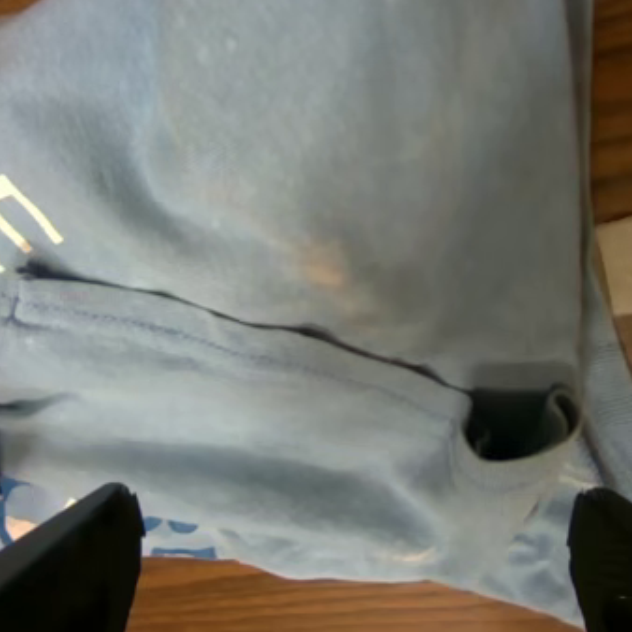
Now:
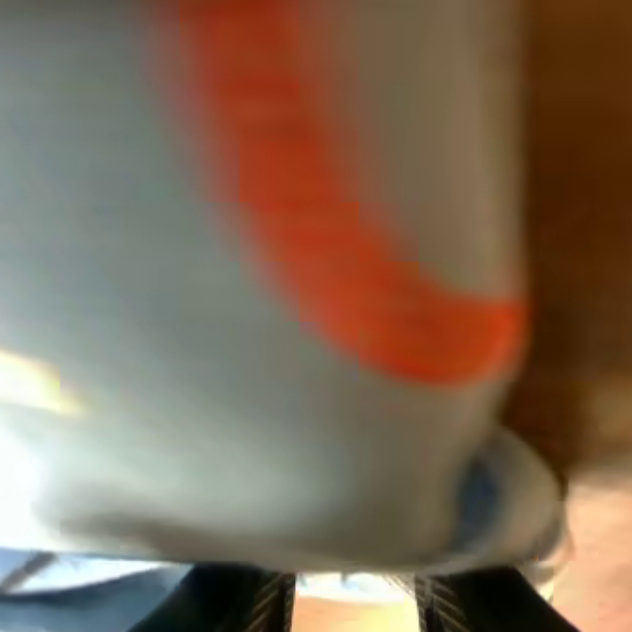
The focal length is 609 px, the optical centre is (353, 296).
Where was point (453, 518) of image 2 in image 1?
on the gripper
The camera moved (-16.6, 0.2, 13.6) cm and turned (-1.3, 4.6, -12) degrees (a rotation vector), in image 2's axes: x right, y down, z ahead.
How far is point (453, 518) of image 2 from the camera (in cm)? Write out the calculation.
In image 1: it moves with the camera, so can't triangulate
Depth: about 8.1 cm
